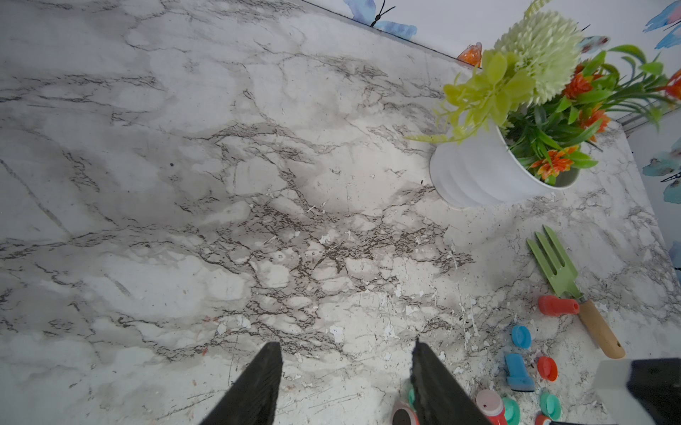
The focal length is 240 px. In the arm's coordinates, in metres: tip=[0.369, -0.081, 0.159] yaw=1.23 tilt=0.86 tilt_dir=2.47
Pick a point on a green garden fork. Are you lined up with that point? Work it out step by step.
Green garden fork: at (559, 269)
Going straight down, the gripper lands at: (289, 323)
Gap right in the picture ≈ 0.406 m
Gap up in the picture ≈ 0.062 m
Picture right, in the arm's axes = (cos(yaw), sin(yaw)) = (cos(1.23), sin(1.23)) = (0.334, 0.942)
Picture up, in the arm's axes = (-sin(yaw), cos(yaw)) = (-0.942, 0.334)
Move = gap right × picture right + gap up × picture up = 0.406 × (0.334, 0.942) + 0.062 × (-0.942, 0.334) = (0.077, 0.403) m
Goal = tip + move = (0.369, -0.081) + (0.077, 0.403) = (0.446, 0.322) m
Distance to move = √(0.077² + 0.403²) = 0.410 m
Lined up (within 0.02 m)? 0.410 ≥ 0.02, so no
